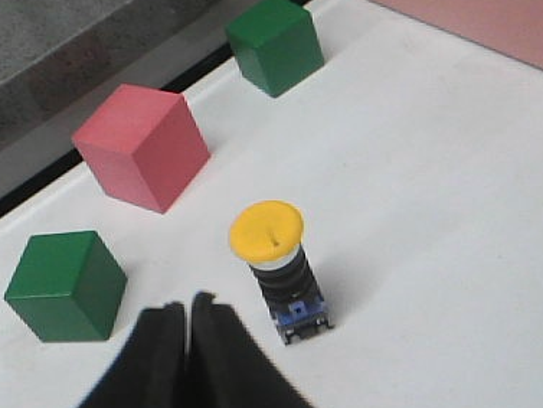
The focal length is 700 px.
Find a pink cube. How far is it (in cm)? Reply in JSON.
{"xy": [141, 144], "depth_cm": 45.6}
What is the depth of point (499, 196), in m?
0.394
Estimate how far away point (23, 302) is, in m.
0.413
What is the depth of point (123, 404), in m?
0.086
